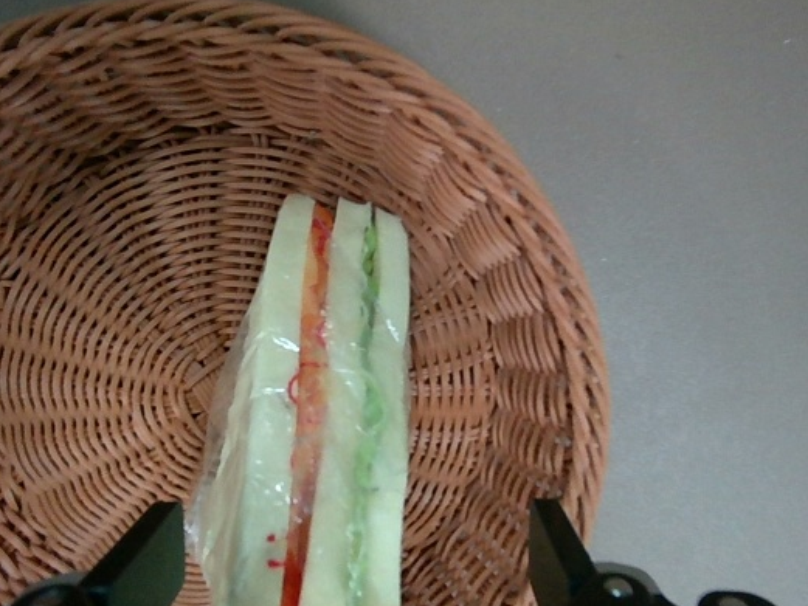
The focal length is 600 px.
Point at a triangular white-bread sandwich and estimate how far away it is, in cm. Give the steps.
Position in the image: (300, 535)
Opposite edges: (229, 414), (407, 424)
Size in pixels = sqrt((407 - 229)**2 + (424 - 414)**2) = 178 px
Actual size ~ 6.0 cm
Depth = focal length * actual size / size in pixels = 600 * 6.0 / 178 = 20.2 cm
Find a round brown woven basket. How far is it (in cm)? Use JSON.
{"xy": [127, 140], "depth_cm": 23.5}
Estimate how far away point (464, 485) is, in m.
0.254
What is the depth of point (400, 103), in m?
0.210
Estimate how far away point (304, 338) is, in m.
0.202
